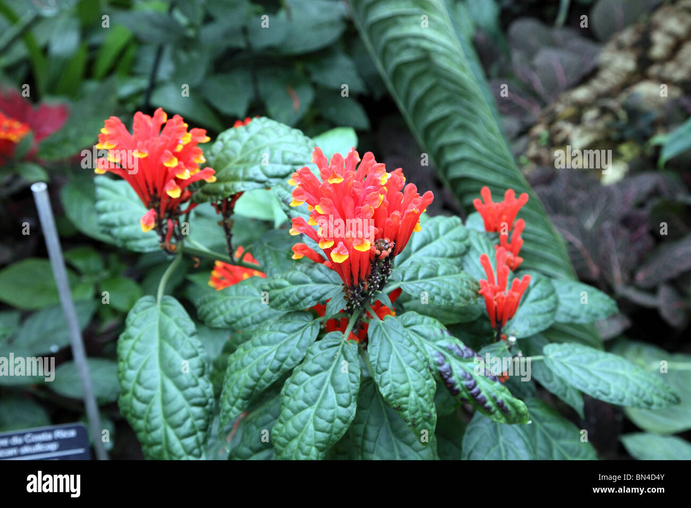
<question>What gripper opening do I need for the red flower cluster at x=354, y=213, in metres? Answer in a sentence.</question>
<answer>The red flower cluster at x=354, y=213 is approximately 0.078 metres in width.</answer>
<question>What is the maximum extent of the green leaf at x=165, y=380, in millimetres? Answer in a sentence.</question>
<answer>In real life, the green leaf at x=165, y=380 is about 107 millimetres long.</answer>
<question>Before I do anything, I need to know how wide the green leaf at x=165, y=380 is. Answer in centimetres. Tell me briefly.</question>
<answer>The green leaf at x=165, y=380 has a width of 5.8 centimetres.</answer>
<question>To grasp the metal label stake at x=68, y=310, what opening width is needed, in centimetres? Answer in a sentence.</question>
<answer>The span of the metal label stake at x=68, y=310 from edge to edge is 0.8 centimetres.</answer>
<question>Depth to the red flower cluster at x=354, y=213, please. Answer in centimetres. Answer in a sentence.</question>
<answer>Relative to the camera, the red flower cluster at x=354, y=213 sits at a depth of 40.8 centimetres.</answer>
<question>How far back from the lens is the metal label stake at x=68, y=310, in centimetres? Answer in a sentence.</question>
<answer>In this image, the depth of the metal label stake at x=68, y=310 is roughly 53.2 centimetres.</answer>
